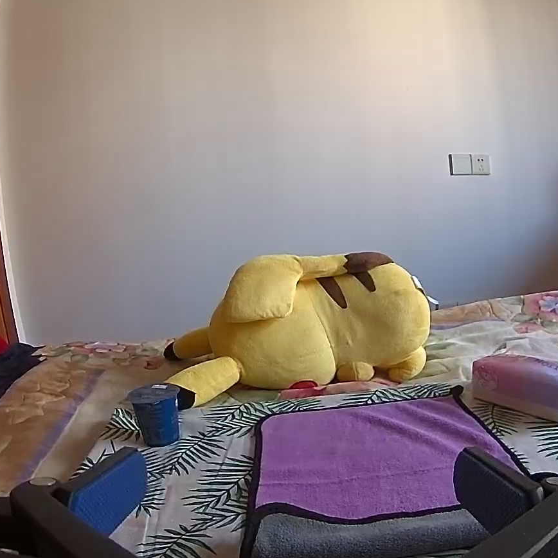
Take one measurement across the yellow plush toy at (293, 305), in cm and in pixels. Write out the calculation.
Physical size ≈ 21.2 cm
Opposite edges: (288, 255), (302, 380)
Size in pixels = sqrt((302 - 288)^2 + (380 - 255)^2) = 126 px
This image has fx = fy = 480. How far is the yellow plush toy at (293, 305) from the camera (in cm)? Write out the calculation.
Distance from the camera = focal length * physical size / size in pixels = 480 * 21.2 / 126 = 80.8 cm
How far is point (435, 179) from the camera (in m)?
1.72
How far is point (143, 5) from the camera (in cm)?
147.1
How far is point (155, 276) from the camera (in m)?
1.78
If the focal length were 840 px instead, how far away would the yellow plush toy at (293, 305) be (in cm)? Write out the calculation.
Distance from the camera = focal length * physical size / size in pixels = 840 * 21.2 / 126 = 141.3 cm
